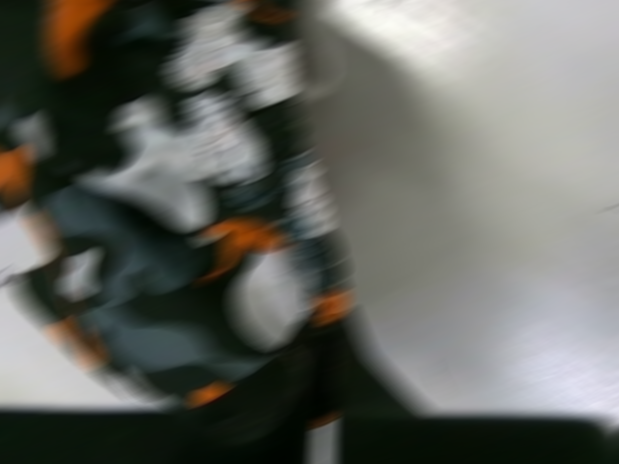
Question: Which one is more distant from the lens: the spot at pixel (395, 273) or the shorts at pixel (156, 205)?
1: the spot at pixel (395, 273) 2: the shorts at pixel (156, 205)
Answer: 1

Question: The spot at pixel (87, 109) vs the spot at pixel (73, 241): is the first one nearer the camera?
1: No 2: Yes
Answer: 2

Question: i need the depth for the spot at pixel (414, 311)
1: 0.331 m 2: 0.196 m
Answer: 2

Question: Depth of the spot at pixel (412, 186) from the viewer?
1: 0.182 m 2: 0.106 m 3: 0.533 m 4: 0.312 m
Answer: 1

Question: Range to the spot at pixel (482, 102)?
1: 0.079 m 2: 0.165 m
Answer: 2

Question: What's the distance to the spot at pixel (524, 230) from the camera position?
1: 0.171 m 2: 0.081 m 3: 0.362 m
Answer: 1

